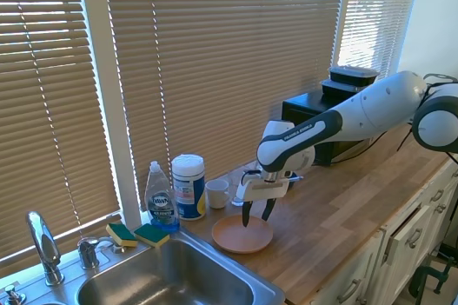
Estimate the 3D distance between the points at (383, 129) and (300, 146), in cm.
18.8
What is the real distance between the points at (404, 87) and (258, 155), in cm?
37.5
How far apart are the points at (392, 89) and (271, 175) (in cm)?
41.8
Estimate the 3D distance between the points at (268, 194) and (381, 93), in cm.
47.0
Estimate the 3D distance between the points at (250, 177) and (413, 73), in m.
0.491
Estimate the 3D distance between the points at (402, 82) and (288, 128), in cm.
34.1
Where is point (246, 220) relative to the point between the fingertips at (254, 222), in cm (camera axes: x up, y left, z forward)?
1.2, 3.0, -4.5
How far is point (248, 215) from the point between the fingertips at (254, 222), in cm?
6.6
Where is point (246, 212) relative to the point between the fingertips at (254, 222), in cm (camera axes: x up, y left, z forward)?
3.7, 3.1, -5.6
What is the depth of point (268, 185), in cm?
110.6
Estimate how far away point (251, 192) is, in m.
1.069
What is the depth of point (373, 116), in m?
0.766
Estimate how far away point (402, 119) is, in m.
0.754
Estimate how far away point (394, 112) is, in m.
0.740
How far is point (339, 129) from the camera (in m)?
0.803
